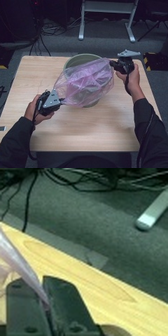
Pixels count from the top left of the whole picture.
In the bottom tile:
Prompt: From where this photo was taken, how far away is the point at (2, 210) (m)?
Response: Approximately 1.532m

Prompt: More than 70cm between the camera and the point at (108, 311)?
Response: No

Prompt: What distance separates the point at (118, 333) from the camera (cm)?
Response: Approximately 32.9cm

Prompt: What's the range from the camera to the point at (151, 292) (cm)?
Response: Approximately 135.6cm

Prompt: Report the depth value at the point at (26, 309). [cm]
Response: Approximately 8.8cm

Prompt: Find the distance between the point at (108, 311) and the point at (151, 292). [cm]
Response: Approximately 103.7cm

